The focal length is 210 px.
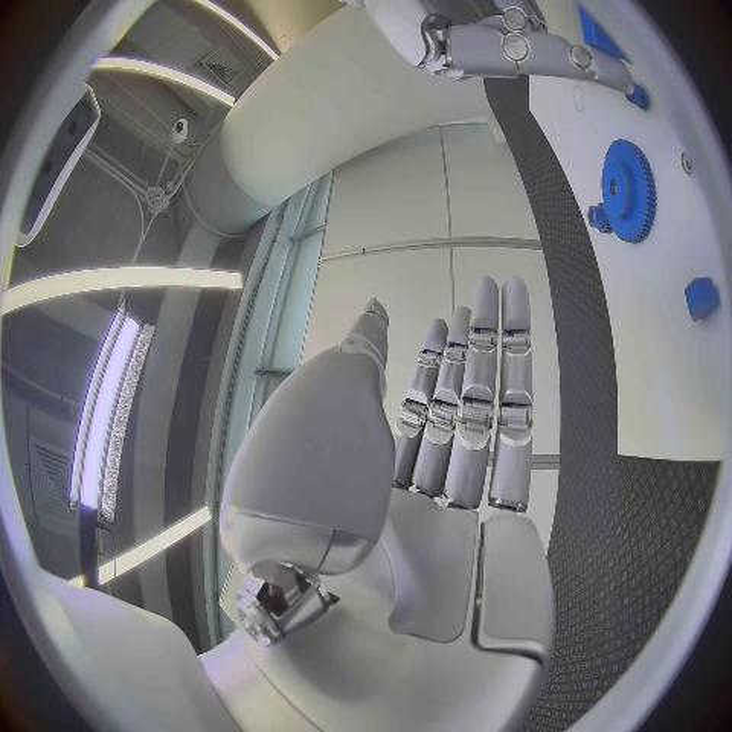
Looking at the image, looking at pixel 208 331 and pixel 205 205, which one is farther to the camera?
pixel 208 331

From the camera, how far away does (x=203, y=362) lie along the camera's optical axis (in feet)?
4.503

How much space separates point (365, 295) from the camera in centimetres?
112.8

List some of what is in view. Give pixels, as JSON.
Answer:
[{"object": "small blue peg", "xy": [700, 298]}, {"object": "blue gear", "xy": [626, 186]}]

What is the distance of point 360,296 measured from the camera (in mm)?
1147

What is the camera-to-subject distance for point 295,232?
1.845m

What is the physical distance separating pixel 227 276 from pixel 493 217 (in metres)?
1.644

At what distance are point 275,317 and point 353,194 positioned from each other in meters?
1.095

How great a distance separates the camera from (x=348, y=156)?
3.534 feet

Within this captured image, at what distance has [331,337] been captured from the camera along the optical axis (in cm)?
117.0

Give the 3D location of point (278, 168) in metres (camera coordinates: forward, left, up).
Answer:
(1.042, 0.598, 1.060)

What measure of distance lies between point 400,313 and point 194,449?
179.4 cm

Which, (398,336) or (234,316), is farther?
(234,316)

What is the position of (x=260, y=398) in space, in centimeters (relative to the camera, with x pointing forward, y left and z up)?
(171.6, 98.7, -20.6)

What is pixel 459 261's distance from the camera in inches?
37.18

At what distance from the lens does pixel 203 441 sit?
1311mm

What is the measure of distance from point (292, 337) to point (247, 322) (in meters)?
0.400

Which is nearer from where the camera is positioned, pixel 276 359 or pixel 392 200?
pixel 392 200
